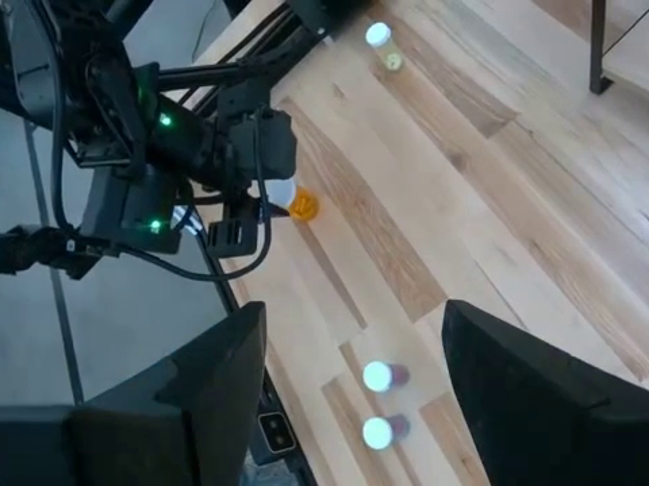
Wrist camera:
Input: Camera distance of the spot at (x=258, y=351) (inches)?
Output: 3.8 inches
Input: The bottle located at (x=303, y=204) — depth (inches)?
Output: 21.3 inches
Input: What's the distance from my viewpoint to the spot at (x=590, y=242) (inches)?
Output: 15.8 inches
